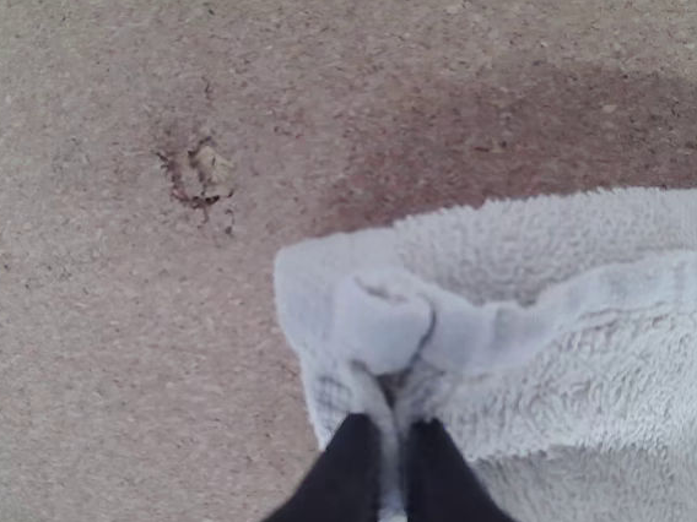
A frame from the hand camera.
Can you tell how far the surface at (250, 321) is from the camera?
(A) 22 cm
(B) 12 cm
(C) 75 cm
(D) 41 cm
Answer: (B)
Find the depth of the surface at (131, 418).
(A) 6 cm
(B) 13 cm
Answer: (B)
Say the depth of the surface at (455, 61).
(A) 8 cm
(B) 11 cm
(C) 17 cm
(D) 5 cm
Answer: (B)
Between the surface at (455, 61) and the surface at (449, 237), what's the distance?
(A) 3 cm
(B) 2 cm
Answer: (A)
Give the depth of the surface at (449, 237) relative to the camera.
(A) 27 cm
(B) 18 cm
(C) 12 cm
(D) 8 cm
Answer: (C)
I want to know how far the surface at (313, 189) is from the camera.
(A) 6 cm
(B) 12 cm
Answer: (B)
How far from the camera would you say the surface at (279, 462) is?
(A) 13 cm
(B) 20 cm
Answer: (A)
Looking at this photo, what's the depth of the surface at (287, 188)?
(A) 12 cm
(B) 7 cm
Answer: (A)
